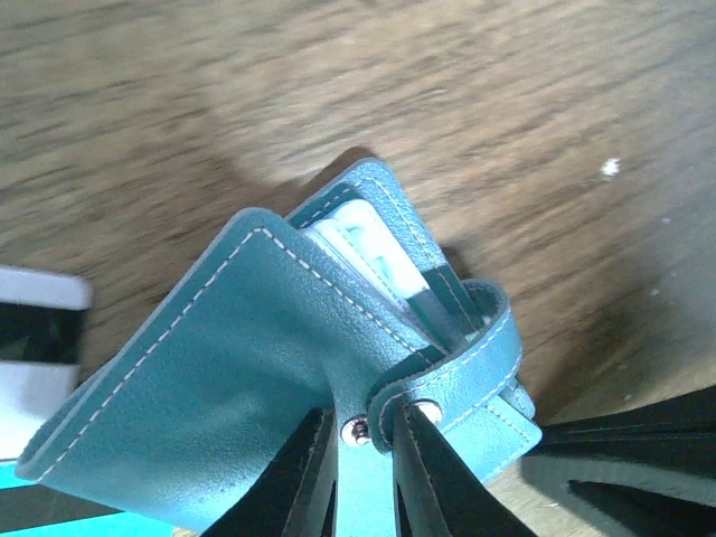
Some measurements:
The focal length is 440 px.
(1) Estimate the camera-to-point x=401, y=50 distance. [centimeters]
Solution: About 8.3 centimeters from the camera.
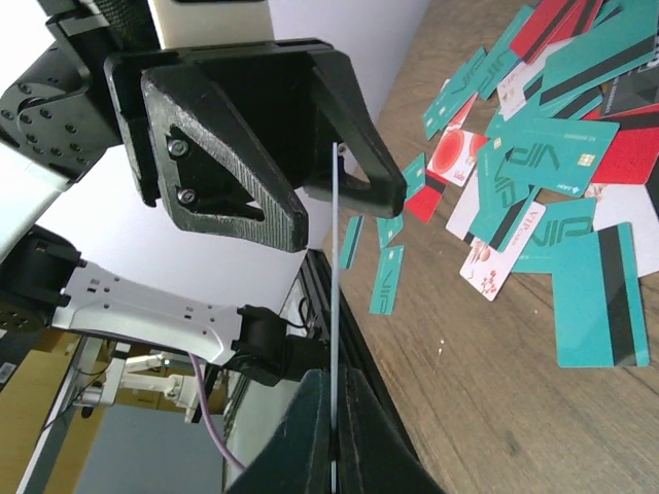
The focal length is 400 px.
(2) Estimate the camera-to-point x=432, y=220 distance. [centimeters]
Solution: About 44.0 centimeters from the camera.
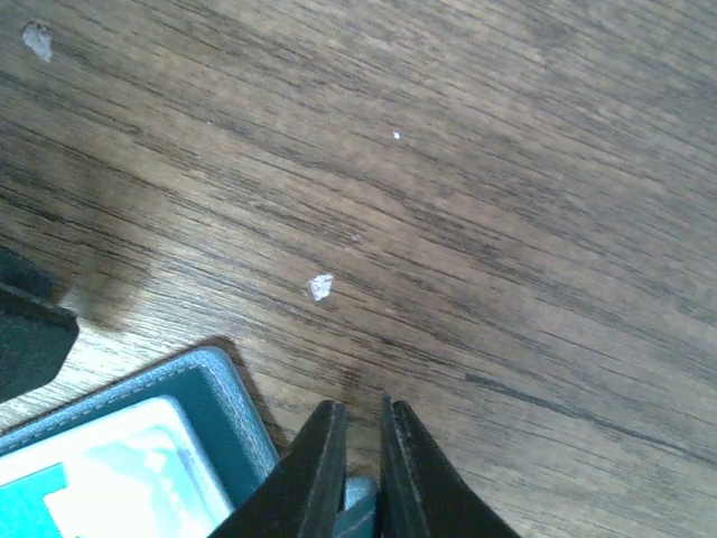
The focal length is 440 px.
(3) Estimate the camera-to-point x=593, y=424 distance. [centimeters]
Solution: About 10.2 centimeters from the camera.
